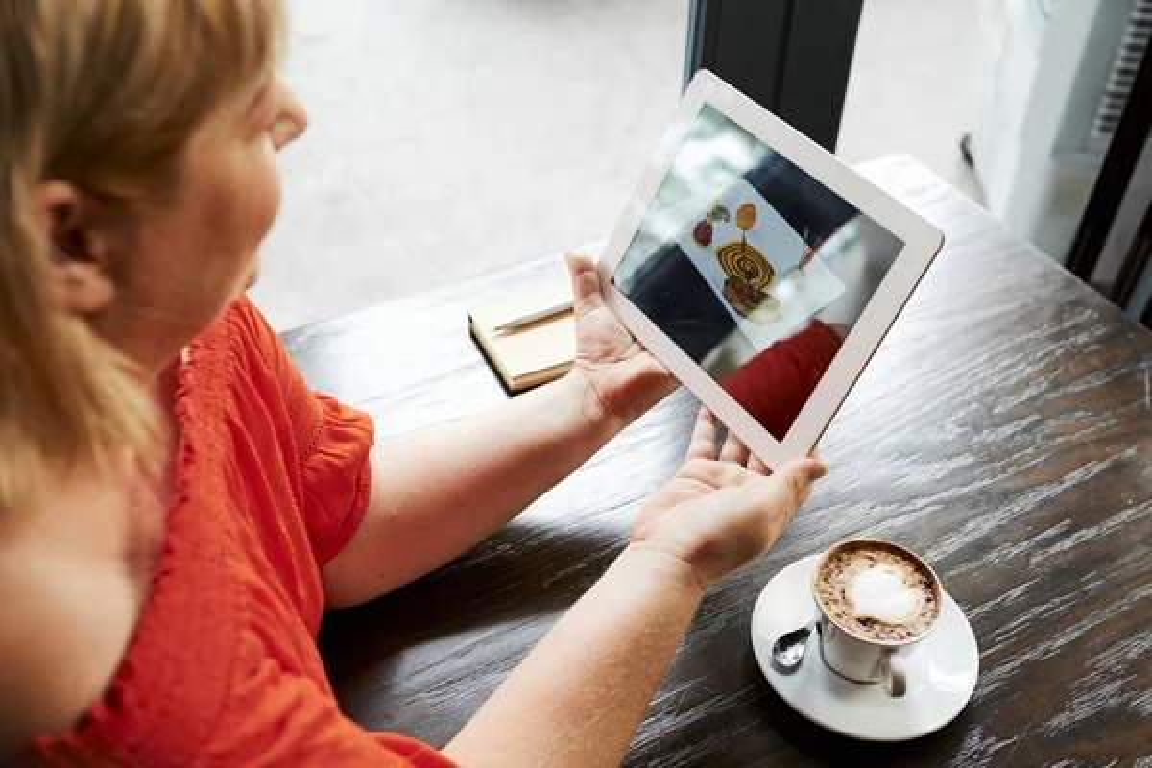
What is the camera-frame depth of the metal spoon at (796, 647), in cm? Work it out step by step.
Opposite edges: (812, 620), (791, 674)
True size across the line of sight ~ 4.2 cm
Size in the image = sqrt((812 - 791)**2 + (674 - 620)**2) = 58 px
Focal length ~ 1060 px
Distance from the camera = focal length * true size / size in the image = 1060 * 4.2 / 58 = 76.8 cm
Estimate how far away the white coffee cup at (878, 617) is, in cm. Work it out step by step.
Opposite edges: (888, 541), (888, 694)
True size across the line of sight ~ 10.7 cm
Size in the image = 694 - 541 = 153 px
Distance from the camera = focal length * true size / size in the image = 1060 * 10.7 / 153 = 74.1 cm
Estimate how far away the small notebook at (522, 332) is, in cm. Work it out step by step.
Opposite edges: (469, 330), (572, 299)
True size across the line of sight ~ 10.6 cm
Size in the image = sqrt((572 - 469)**2 + (330 - 299)**2) = 108 px
Distance from the camera = focal length * true size / size in the image = 1060 * 10.6 / 108 = 104.0 cm
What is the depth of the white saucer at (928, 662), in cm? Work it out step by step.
Opposite edges: (752, 647), (979, 648)
True size across the line of sight ~ 16.0 cm
Size in the image = sqrt((979 - 752)**2 + (648 - 647)**2) = 227 px
Distance from the camera = focal length * true size / size in the image = 1060 * 16.0 / 227 = 74.7 cm
